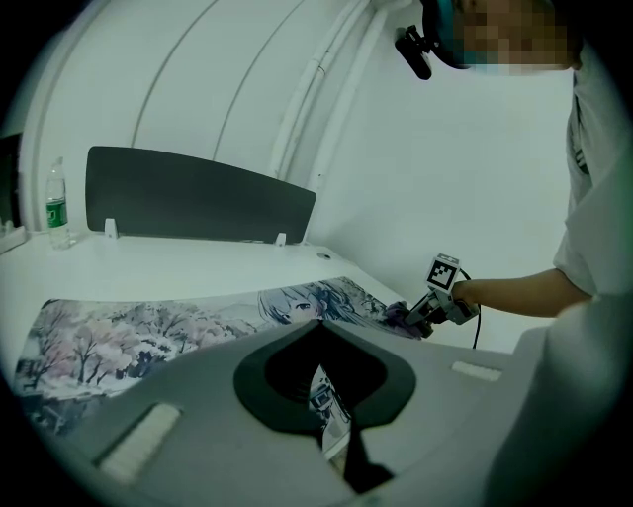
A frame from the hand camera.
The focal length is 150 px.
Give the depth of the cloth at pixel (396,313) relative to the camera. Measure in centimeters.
Somewhere near 35.3 cm.
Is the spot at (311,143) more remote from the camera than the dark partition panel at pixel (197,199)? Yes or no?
Yes.
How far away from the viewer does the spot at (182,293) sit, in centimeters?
Roughly 22.1 cm.
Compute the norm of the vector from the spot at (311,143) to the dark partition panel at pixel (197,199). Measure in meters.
About 0.540 m.
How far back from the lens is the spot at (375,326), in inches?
Close to 13.1 in.
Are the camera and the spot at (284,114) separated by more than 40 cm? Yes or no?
Yes.
